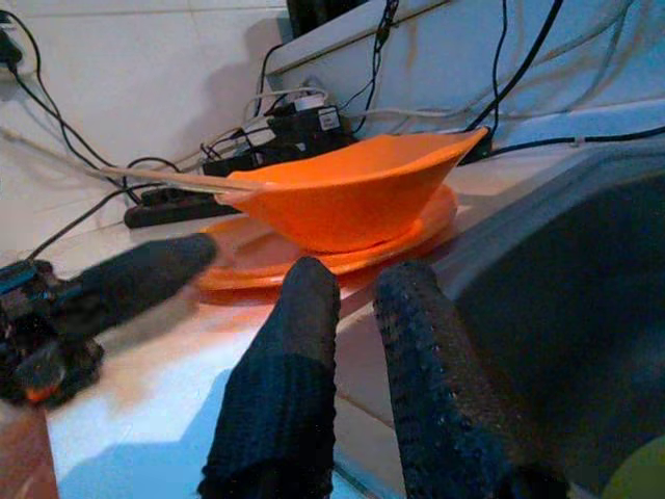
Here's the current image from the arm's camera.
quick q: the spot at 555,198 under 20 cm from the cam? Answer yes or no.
no

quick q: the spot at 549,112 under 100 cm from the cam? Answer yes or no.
yes

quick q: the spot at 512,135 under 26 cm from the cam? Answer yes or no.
no

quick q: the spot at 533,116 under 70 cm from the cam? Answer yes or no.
yes

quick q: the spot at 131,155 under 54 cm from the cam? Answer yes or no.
no

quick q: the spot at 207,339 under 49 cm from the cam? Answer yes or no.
yes

